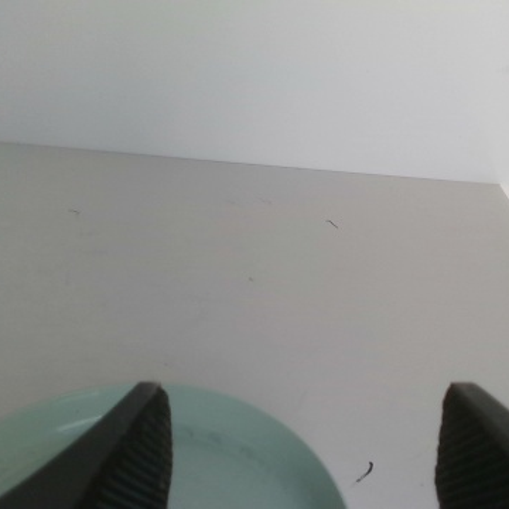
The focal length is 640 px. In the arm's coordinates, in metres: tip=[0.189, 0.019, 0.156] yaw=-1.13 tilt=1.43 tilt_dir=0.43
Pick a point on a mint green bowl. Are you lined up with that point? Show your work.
Mint green bowl: at (219, 453)
Going straight down, the gripper lands: below the image
Offset right in the image: about -0.024 m
Offset up in the image: about 0.142 m
Image right, in the arm's axes = (cos(yaw), sin(yaw)) = (cos(-1.13), sin(-1.13)) = (0.427, -0.904)
Image up, in the arm's axes = (-sin(yaw), cos(yaw)) = (0.904, 0.427)
Move = offset right * image right + offset up * image up = -0.024 * (0.427, -0.904) + 0.142 * (0.904, 0.427) = (0.118, 0.082) m
Goal = tip + move = (0.189, 0.019) + (0.118, 0.082) = (0.307, 0.101) m
Length of the move = sqrt(0.118^2 + 0.082^2) = 0.144 m
Lined up (within 0.02 m)? 0.144 >= 0.02, so no
